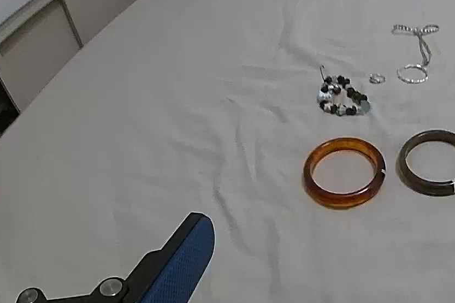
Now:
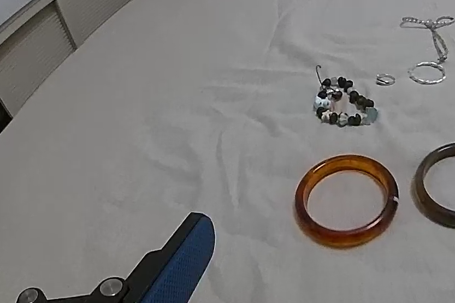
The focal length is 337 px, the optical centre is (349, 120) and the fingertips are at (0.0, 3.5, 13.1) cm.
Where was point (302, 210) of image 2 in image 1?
[310, 179]
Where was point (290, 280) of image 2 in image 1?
[300, 234]
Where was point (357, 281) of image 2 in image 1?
[352, 233]
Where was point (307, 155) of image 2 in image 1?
[312, 138]
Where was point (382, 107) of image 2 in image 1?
[374, 101]
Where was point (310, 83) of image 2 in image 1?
[313, 80]
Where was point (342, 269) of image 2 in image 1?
[340, 226]
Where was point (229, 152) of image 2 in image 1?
[246, 135]
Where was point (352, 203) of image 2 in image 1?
[348, 174]
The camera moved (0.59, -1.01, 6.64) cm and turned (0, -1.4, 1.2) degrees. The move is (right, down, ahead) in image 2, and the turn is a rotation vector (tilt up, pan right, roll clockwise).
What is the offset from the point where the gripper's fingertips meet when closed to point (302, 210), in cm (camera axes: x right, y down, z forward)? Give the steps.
In image 1: (310, 179)
Lens distortion: small
Corrected for the turn = (310, 179) rotated by (0, 1.4, -1.2) degrees = (320, 180)
Parallax in y = 180 - 210 = -30 px
Pixels from centre = 180 - 120 = 60 px
Depth = (focal length * move down - pixels from centre * move ahead) / parallax = (337 * (-1.01) - 60 * 6.64) / (-30) = (-340.37 - 398.4) / (-30) = -738.77 / (-30) = 24.6 cm
Right of the camera ~ -3.5 cm
Down from the camera ~ 6.8 cm
From the fingertips = (right, down, depth) - fingertips = (-3.5, 6.8, 24.6) - (0.0, 3.5, 13.1) = (-3.5, 3.3, 11.5) cm
Between the fingers? no
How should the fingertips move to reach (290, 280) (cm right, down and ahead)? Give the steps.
In image 1: (300, 234)
Lens distortion: too large to triangulate
Estimated depth ~ 20.2 cm
Right of the camera ~ -3.9 cm
Down from the camera ~ 10.6 cm
From the fingertips = (right, down, depth) - fingertips = (-3.9, 10.6, 20.2) - (0.0, 3.5, 13.1) = (-3.9, 7.1, 7.1) cm
Between the fingers? no
